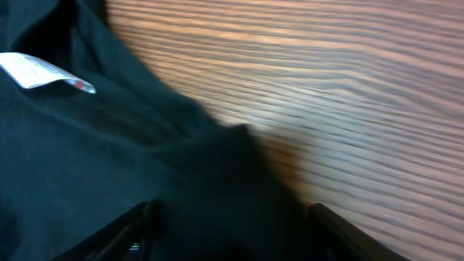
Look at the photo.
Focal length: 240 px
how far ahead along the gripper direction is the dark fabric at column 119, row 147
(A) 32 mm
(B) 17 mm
(A) 32 mm
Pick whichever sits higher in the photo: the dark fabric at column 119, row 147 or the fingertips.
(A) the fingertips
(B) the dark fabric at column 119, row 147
(B) the dark fabric at column 119, row 147
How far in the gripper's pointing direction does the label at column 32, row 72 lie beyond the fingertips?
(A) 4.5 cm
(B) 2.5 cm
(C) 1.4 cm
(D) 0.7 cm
(A) 4.5 cm
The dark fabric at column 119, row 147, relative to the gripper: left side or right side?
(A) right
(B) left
(B) left
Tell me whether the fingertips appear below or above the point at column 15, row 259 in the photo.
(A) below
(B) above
(B) above
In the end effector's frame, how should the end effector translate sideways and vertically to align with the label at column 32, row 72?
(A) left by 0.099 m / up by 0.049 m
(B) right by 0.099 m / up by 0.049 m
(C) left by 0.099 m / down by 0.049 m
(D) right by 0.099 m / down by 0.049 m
(A) left by 0.099 m / up by 0.049 m
